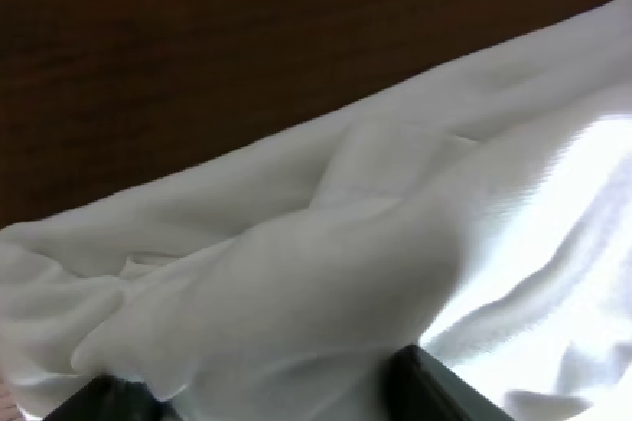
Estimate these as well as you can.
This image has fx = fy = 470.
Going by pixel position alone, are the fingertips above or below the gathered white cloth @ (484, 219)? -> below
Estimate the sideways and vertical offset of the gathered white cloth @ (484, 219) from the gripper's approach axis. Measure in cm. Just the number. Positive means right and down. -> (4.0, -3.1)
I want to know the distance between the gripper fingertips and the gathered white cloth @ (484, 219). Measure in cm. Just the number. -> 5.2
